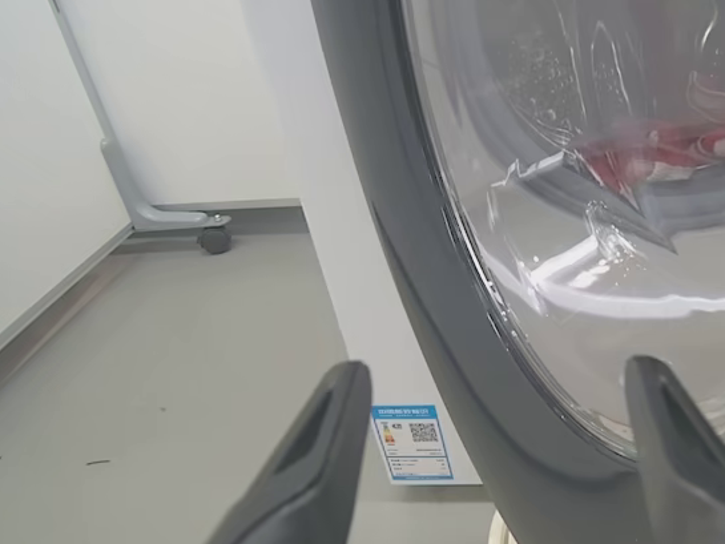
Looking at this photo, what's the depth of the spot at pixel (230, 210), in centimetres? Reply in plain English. The spot at pixel (230, 210) has a depth from the camera of 125.7 centimeters.
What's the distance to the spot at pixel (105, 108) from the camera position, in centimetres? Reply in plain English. By my estimate, the spot at pixel (105, 108) is 116.0 centimeters from the camera.
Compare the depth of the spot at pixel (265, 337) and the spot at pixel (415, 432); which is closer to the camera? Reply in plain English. In the depth comparison of the spot at pixel (265, 337) and the spot at pixel (415, 432), the closer one is the spot at pixel (415, 432).
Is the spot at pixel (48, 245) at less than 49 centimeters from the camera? no
